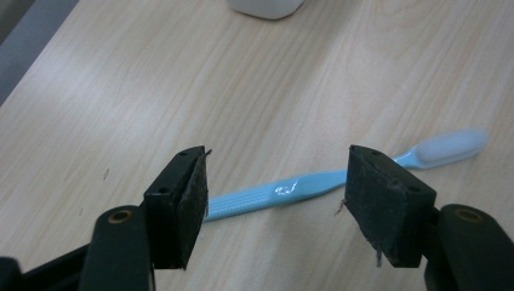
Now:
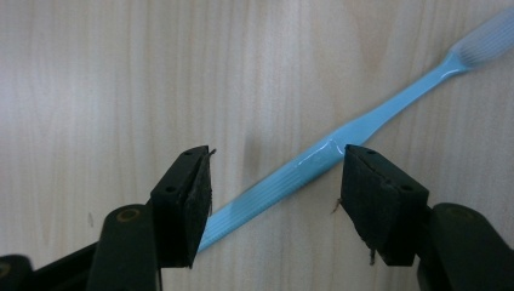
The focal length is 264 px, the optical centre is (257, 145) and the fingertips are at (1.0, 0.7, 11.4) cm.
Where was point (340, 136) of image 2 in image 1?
[307, 179]
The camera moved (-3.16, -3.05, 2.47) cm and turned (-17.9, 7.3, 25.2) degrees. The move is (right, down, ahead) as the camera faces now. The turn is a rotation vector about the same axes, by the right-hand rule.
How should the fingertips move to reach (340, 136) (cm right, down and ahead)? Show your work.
Match in image 1: (307, 179)
Lens distortion: small
With the camera's turn undone = (307, 179) rotated by (17.9, -7.3, -25.2) degrees = (266, 81)
Disparity in x = 266 - 340 = -74 px
Pixels from centre = 266 - 257 = 9 px
Depth = (focal length * move right - pixels from centre * move ahead) / disparity = (264 * (-3.16) - 9 * 2.47) / (-74) = (-834.24 - 22.23) / (-74) = -856.47 / (-74) = 11.6 cm
Right of the camera = (x - centre x) * depth / focal length = (340 - 257) * 11.6 / 264 = 3.6 cm
Down from the camera = (y - centre y) * depth / focal length = (136 - 145) * 11.6 / 264 = -0.4 cm
Offset = (right, down, depth) - fingertips = (3.6, -0.4, 11.6) - (1.0, 0.7, 11.4) = (2.6, -1.1, 0.2) cm
Would closing now pinch that exact spot? maybe
